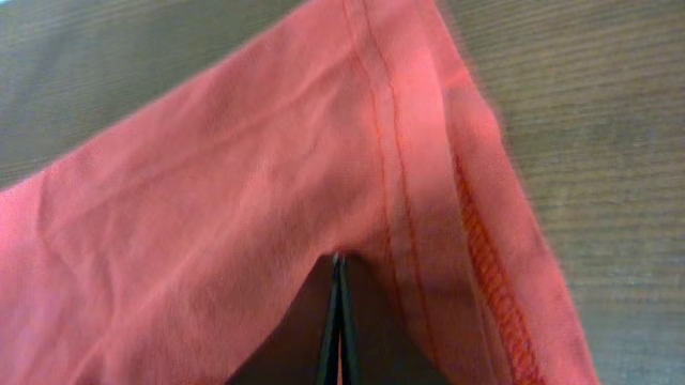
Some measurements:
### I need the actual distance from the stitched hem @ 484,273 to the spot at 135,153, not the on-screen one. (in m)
Close to 0.131 m.

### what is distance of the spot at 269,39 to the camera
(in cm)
About 12.2 cm from the camera.

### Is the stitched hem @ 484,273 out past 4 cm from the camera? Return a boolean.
true

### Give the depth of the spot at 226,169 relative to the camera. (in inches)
Approximately 4.8 in.

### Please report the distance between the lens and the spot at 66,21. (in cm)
About 15.7 cm from the camera.

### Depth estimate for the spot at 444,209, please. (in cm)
It's about 9.3 cm away.

